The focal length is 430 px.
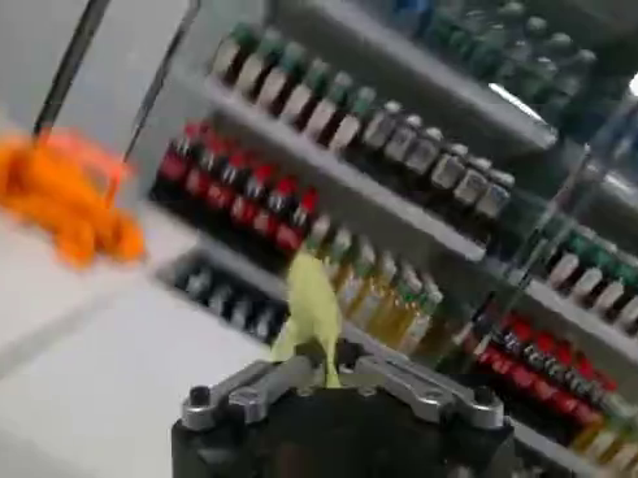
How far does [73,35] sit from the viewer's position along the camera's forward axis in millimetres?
1655

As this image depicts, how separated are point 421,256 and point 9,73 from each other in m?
1.76

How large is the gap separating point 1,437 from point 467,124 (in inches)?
52.52

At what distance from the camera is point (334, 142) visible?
1.14m

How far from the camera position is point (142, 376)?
0.44m

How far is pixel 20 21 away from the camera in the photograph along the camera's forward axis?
1646 mm

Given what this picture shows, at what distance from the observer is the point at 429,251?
4.754 feet

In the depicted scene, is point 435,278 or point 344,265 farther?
point 435,278

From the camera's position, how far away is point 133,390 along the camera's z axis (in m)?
0.41

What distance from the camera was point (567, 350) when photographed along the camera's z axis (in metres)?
1.27

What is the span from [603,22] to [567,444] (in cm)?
116.1

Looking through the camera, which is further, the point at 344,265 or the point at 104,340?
the point at 344,265

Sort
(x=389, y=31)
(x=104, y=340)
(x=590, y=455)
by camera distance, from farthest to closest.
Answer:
(x=590, y=455)
(x=389, y=31)
(x=104, y=340)

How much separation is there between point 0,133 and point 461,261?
114.3cm

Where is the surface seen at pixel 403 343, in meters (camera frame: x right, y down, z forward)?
(0.230, 0.287, 1.180)

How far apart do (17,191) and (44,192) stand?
0.04 meters

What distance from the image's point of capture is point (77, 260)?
0.55 meters

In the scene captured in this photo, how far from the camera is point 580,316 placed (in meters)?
1.15

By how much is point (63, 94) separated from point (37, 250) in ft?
4.79

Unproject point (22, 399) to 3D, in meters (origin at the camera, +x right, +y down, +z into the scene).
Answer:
(-0.239, 0.129, 0.332)

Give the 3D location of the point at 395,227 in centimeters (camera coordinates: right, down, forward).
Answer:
(25.3, -3.6, 143.3)

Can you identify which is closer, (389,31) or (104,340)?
(104,340)

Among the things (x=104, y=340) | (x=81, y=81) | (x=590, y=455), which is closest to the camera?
(x=104, y=340)
